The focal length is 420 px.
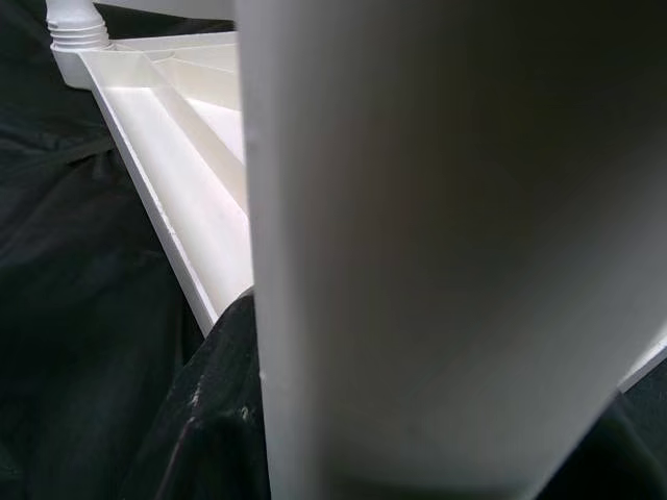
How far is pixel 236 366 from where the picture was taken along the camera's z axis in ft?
0.206

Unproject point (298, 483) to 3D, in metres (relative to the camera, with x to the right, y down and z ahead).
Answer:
(-0.005, 0.036, 0.063)

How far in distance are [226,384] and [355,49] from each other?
47mm

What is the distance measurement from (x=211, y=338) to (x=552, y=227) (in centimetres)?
5.2

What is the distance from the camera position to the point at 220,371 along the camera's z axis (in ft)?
0.203

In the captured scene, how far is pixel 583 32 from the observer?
0.122 feet

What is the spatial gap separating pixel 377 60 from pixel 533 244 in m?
0.026

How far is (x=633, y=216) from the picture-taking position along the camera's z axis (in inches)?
1.80

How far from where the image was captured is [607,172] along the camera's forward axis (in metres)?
0.043

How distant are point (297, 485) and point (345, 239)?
40 mm

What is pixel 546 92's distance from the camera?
40 mm

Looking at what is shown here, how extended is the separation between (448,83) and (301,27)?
0.016 metres

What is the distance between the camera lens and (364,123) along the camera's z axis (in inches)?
1.71

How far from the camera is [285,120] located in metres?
0.048

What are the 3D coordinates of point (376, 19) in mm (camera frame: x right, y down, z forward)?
(4, -21, 39)

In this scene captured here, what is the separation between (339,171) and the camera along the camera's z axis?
0.046 m

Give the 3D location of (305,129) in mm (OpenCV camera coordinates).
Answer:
(-3, -13, 46)

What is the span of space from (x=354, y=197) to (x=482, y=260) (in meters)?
0.016
